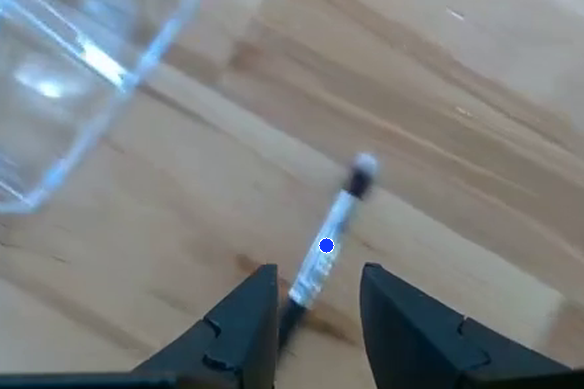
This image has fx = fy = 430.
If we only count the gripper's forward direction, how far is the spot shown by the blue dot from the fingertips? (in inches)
1.6 in
